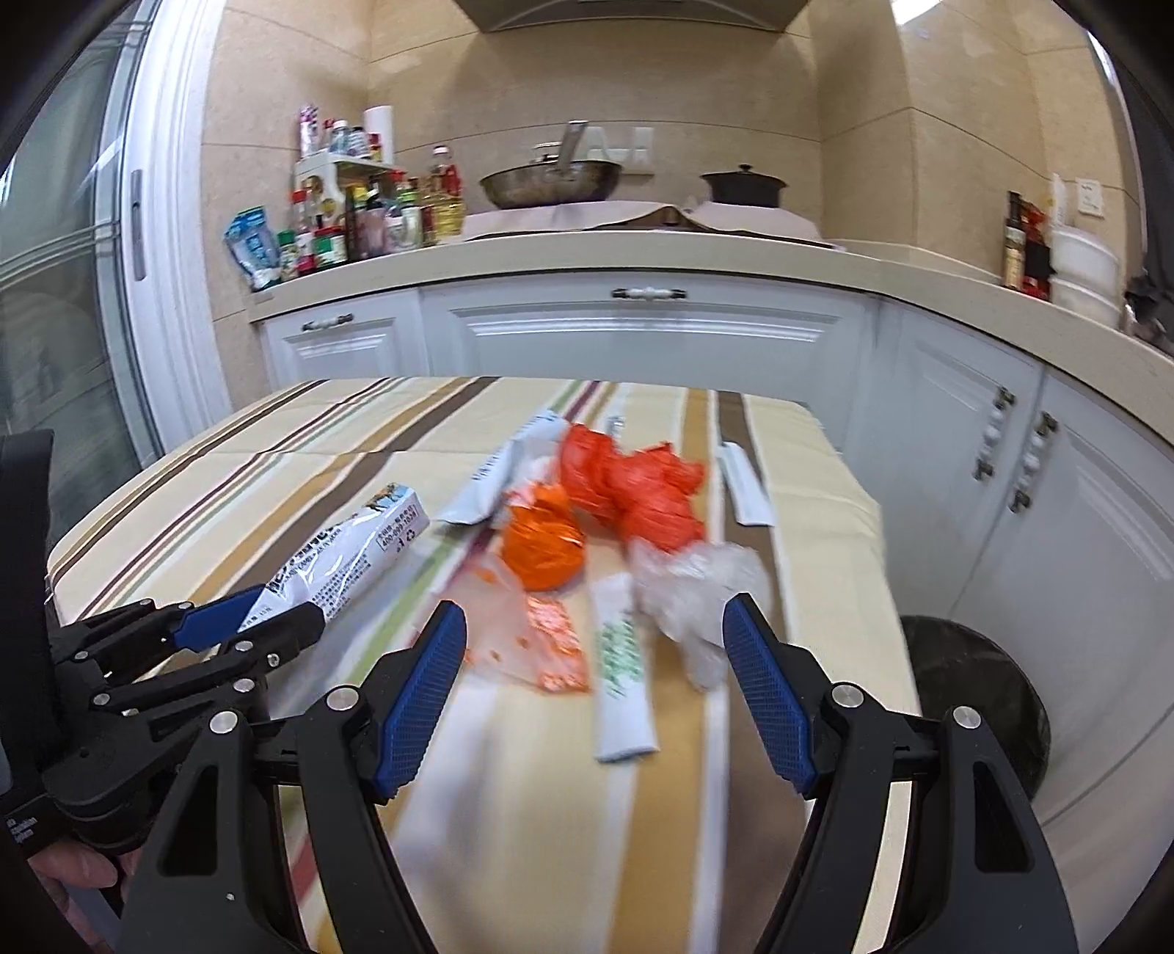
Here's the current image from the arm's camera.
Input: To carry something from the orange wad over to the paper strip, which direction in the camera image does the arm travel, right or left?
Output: right
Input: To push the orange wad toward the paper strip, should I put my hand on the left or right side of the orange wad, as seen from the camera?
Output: left
